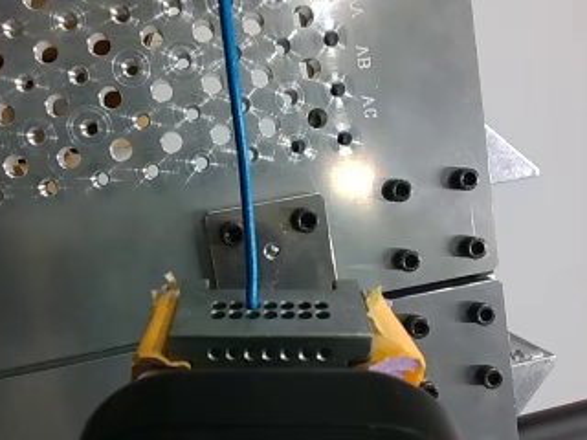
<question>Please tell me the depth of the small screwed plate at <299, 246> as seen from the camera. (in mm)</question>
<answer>roughly 227 millimeters</answer>
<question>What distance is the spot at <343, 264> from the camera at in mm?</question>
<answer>roughly 237 millimeters</answer>
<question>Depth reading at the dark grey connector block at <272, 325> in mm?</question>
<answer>roughly 112 millimeters</answer>
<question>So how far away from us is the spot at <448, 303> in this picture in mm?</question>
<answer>roughly 248 millimeters</answer>
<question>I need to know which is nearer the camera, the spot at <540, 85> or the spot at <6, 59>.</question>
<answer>the spot at <6, 59></answer>
